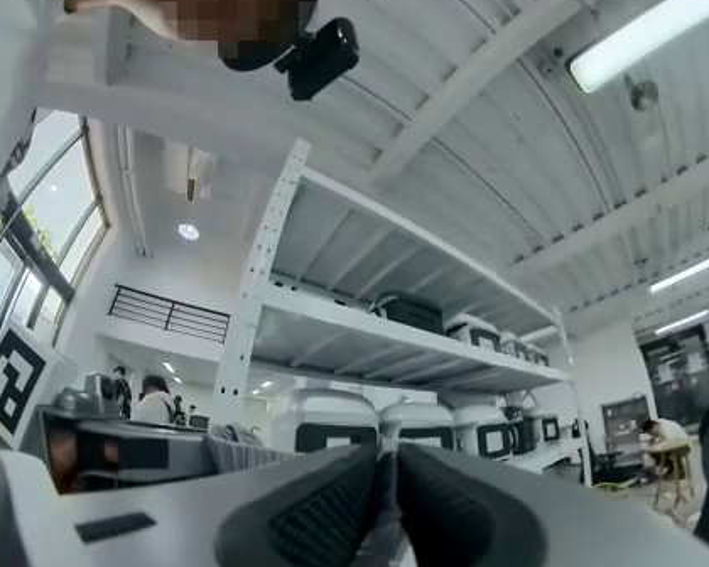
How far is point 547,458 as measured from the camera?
29.40 inches

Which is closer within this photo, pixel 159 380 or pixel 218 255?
pixel 159 380

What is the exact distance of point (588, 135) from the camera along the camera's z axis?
1268 mm

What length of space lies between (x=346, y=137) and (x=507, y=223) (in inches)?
63.85

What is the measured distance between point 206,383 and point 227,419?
6793 mm

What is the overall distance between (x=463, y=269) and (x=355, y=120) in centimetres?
120.8

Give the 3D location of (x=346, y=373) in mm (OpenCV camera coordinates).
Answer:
(-42, 422, 1148)

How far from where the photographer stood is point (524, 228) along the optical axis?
2.161 m

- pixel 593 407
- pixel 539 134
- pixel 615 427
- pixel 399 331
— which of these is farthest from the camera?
pixel 593 407

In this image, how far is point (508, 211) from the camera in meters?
2.017

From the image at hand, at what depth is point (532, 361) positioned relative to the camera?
123.8 cm

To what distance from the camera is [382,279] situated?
120.9 cm

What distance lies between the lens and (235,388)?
0.401 metres

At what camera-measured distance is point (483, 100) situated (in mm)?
1314

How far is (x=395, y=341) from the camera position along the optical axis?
641 millimetres

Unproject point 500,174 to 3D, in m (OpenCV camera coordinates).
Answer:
(1.106, -0.884, 1.739)

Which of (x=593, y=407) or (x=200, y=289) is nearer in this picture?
(x=593, y=407)

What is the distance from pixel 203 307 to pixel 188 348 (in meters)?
1.003

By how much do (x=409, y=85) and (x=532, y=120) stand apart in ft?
2.783

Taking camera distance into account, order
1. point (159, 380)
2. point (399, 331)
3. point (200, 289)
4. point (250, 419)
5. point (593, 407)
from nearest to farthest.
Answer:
point (399, 331) < point (159, 380) < point (593, 407) < point (250, 419) < point (200, 289)

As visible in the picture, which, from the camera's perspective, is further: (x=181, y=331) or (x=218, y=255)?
(x=218, y=255)

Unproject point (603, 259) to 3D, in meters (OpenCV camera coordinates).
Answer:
(2.990, -0.399, 2.256)

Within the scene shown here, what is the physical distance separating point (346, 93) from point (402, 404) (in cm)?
169.5
